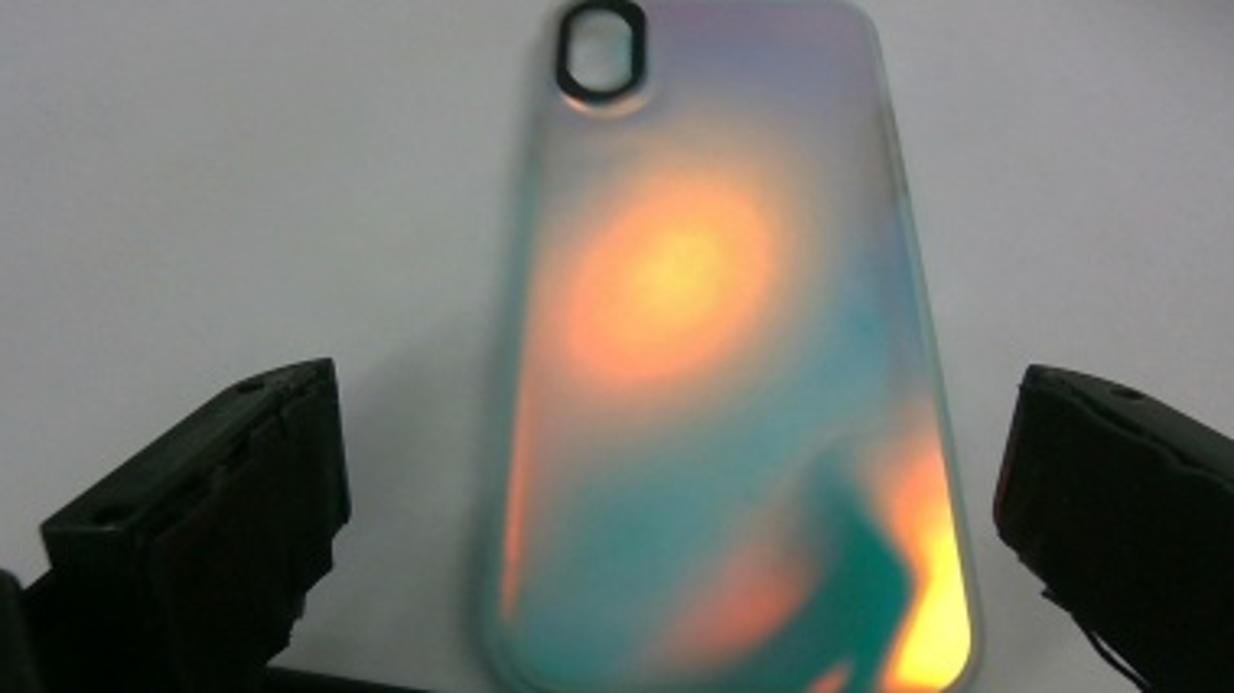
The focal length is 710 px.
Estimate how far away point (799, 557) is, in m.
0.12
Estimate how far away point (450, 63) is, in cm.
16.6
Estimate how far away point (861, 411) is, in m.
0.13
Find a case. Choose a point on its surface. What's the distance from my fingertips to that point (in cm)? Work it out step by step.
Where the fingertips would meet: at (666, 416), depth: about 11.4 cm
Case: at (734, 570), depth: about 11.9 cm
Ahead = object depth - fingertip depth = 11.9 - 11.4 = 0.5 cm
Right of the fingertips: about 1.2 cm
Down from the fingertips: about 2.7 cm
Total distance = sqrt(ahead^2 + right^2 + down^2) = sqrt(0.5^2 + 1.2^2 + 2.7^2) = 3.0 cm
